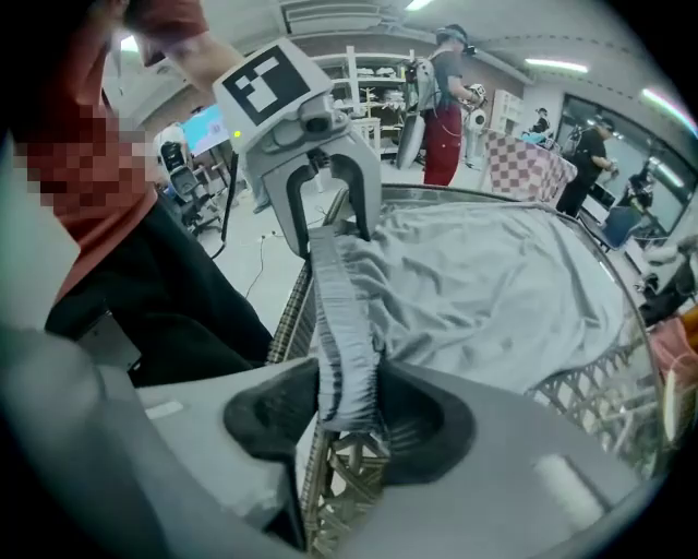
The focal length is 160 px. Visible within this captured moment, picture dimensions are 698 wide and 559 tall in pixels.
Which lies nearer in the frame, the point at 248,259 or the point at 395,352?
the point at 395,352

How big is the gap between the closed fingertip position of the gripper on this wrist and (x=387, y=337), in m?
0.036

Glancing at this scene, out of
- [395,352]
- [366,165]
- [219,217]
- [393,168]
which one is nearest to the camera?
[395,352]

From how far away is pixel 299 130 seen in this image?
3.87 inches

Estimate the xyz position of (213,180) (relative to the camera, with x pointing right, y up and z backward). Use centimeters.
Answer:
(-275.3, 194.8, -239.5)

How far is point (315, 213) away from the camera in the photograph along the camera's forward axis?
1.631 metres

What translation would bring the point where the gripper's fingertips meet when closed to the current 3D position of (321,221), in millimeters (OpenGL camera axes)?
(-285, 609, -1421)

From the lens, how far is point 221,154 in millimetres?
2201

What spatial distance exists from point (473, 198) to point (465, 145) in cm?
408.6

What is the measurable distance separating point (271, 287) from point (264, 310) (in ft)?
0.593

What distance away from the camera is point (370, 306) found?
0.132 metres

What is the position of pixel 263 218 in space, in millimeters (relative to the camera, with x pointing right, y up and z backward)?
(-1024, 692, -1713)

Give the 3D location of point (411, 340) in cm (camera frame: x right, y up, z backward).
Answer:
(4.4, -4.5, -11.1)

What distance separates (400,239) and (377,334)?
0.115 meters

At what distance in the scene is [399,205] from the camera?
254 mm

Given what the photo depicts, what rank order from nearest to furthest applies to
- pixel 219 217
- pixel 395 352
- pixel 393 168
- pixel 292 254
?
pixel 395 352 → pixel 292 254 → pixel 219 217 → pixel 393 168

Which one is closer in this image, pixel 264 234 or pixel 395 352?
pixel 395 352

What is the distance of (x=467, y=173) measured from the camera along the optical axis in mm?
2253

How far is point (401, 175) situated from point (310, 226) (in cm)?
167.6

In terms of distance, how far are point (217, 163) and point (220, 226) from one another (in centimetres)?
186.6

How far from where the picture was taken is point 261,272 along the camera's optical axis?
3.994 ft

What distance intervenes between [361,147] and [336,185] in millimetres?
2237

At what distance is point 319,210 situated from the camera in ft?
5.453

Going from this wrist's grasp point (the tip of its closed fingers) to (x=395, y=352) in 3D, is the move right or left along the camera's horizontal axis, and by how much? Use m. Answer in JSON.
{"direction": "right", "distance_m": 0.039}

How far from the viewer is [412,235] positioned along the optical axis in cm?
18.4

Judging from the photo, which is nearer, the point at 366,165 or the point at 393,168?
the point at 366,165
